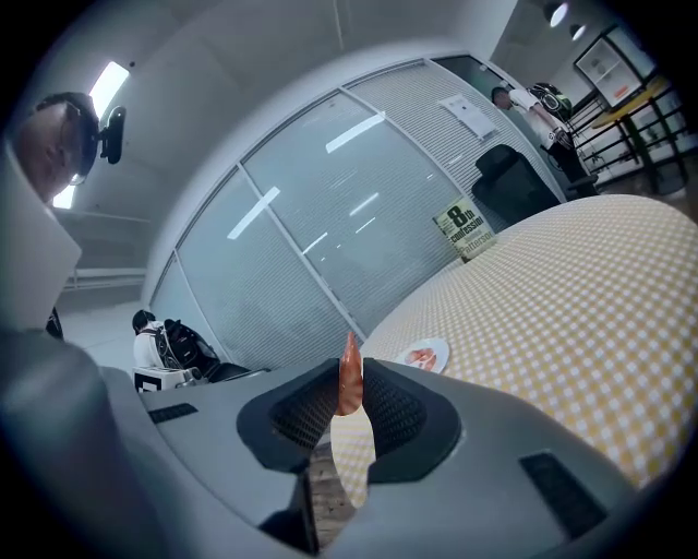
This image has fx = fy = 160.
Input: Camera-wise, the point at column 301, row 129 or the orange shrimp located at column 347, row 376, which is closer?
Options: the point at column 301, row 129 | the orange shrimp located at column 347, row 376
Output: the orange shrimp located at column 347, row 376
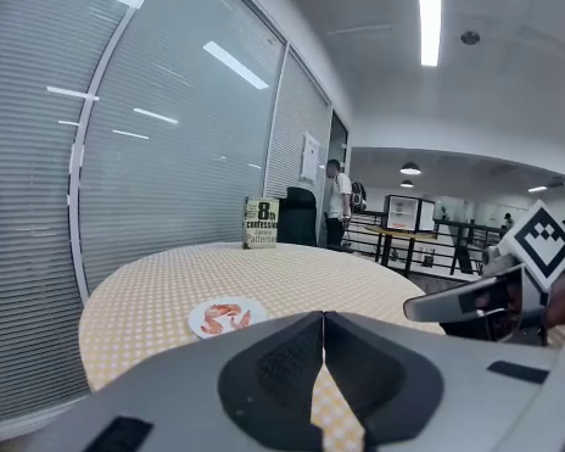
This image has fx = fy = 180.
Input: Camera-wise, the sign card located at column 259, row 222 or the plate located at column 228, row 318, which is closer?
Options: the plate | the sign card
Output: the plate
